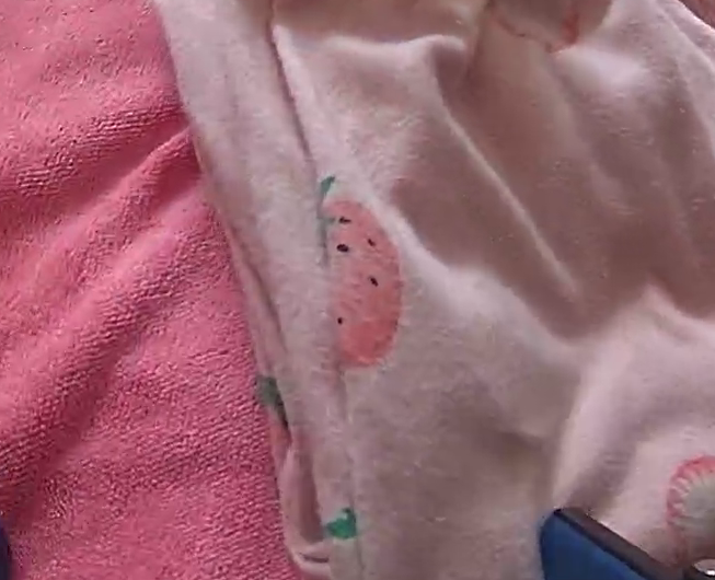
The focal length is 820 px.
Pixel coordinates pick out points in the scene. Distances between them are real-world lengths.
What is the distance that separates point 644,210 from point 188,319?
97 millimetres

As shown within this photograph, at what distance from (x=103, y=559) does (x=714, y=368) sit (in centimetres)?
12.2

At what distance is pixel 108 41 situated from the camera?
0.633 ft

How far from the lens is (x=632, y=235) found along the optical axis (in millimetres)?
161

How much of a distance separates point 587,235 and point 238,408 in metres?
0.08

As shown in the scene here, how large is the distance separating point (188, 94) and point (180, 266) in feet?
0.13

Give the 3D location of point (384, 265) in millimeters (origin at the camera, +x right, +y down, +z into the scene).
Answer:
(4, -4, 129)

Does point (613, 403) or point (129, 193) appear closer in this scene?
point (613, 403)

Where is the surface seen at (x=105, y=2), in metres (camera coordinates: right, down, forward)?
(-0.065, -0.076, 0.199)

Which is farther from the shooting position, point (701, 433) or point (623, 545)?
point (701, 433)

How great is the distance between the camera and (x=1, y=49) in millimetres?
187

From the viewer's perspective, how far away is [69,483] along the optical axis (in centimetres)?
14.6

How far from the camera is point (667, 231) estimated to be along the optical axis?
0.536 ft

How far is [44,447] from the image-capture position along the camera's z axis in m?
0.15

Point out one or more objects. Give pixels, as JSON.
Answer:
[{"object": "folded pyjama trousers", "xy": [548, 230]}]

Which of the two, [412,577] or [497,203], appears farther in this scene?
[497,203]

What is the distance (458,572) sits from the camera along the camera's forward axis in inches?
4.77

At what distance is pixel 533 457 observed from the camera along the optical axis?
13.1 centimetres
